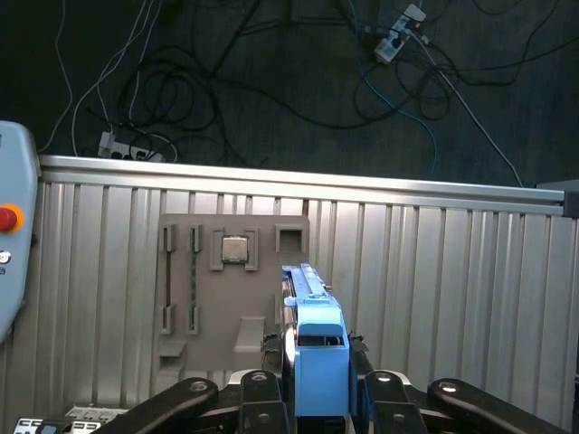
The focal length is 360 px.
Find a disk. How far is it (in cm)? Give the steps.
Pixel: (320, 362)
Opposite edges: (283, 348), (349, 348)
Apparent size = 349 - 283 = 66 px
True size: about 2.5 cm
Depth = focal length * true size / apparent size = 360 * 2.5 / 66 = 13.6 cm
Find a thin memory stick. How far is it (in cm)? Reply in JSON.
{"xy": [194, 280], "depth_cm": 48.2}
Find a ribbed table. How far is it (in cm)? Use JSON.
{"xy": [452, 271], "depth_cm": 51.4}
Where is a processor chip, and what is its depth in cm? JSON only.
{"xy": [234, 249], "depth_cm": 48.1}
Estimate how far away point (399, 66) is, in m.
1.335
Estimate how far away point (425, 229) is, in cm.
51.2
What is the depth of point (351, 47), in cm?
132.5
